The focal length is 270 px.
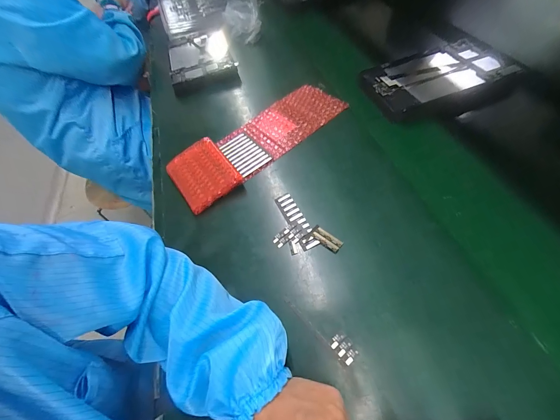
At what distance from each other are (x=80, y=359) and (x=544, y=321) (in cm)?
45.9

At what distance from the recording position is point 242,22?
74.8cm

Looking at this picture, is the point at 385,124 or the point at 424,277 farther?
the point at 385,124

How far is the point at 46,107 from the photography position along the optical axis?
2.017ft

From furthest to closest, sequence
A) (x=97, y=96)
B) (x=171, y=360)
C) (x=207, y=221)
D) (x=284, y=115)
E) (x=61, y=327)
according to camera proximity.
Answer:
(x=97, y=96) → (x=284, y=115) → (x=207, y=221) → (x=171, y=360) → (x=61, y=327)

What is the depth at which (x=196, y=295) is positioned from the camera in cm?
28.7

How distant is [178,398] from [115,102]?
70.4 cm

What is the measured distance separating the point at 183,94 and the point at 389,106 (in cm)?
45.8

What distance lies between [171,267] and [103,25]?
62.2cm

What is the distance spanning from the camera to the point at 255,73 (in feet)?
3.272

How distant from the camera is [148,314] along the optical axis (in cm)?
28.6

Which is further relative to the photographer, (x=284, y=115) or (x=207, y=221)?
(x=284, y=115)

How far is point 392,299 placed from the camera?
303mm

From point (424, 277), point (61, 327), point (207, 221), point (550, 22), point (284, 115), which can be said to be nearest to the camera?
point (61, 327)

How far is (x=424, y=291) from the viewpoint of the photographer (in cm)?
29.6

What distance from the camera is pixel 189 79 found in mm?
638

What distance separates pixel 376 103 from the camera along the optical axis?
483 millimetres

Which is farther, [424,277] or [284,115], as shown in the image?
[284,115]

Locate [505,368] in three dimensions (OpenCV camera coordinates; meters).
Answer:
(0.209, 0.146, 0.250)

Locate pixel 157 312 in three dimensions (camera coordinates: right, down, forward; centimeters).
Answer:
(-13.0, 10.9, 28.8)

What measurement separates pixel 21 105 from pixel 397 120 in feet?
2.553

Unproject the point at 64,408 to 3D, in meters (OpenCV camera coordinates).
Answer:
(-0.159, 0.147, 0.201)

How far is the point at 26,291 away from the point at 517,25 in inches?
63.03
